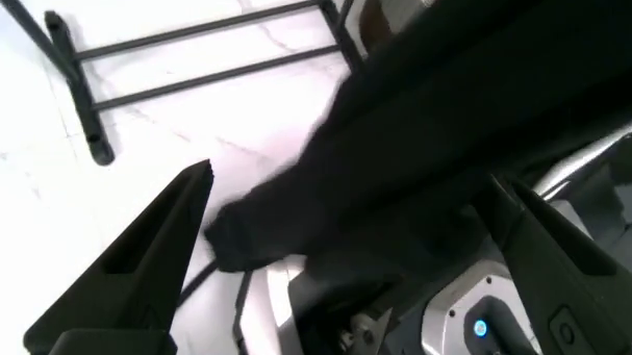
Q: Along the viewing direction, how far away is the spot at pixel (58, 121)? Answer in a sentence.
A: The estimated depth of the spot at pixel (58, 121) from the camera is 0.770 m.
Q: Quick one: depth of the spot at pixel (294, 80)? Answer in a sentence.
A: The camera depth at the spot at pixel (294, 80) is 0.973 m.
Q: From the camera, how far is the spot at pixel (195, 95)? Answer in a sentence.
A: The estimated depth of the spot at pixel (195, 95) from the camera is 0.876 m.
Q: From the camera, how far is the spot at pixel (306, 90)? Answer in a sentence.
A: In camera coordinates, the spot at pixel (306, 90) has a depth of 0.976 m.
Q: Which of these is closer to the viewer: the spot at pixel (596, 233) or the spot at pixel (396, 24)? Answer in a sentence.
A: The spot at pixel (596, 233) and the spot at pixel (396, 24) differ in depth, and the closer of them is the spot at pixel (596, 233).
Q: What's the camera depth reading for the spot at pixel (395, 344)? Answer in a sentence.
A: From the lens, the spot at pixel (395, 344) is about 0.332 m away.
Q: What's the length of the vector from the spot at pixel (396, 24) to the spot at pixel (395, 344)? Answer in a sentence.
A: The distance of the spot at pixel (396, 24) from the spot at pixel (395, 344) is about 0.770 m.
